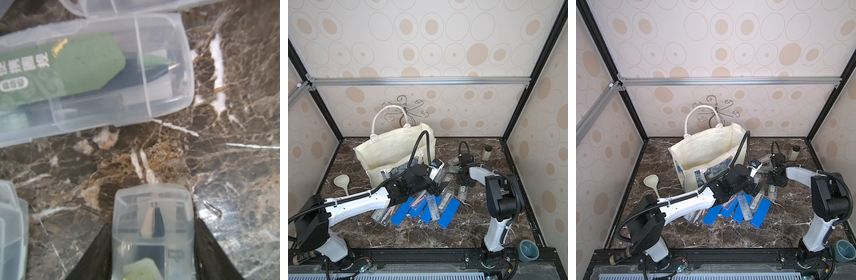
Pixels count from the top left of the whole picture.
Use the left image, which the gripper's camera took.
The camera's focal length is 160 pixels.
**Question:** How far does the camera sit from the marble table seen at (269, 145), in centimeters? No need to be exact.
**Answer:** Roughly 8 centimeters

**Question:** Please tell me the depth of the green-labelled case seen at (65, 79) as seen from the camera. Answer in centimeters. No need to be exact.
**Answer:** Roughly 7 centimeters

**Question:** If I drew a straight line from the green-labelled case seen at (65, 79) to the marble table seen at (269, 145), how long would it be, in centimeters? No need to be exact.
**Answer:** Roughly 11 centimeters

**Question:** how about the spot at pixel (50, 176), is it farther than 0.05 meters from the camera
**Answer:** Yes

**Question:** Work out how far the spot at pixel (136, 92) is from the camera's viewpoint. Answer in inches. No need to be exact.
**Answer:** Roughly 3 inches

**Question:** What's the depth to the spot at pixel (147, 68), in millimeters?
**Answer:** Roughly 72 millimeters

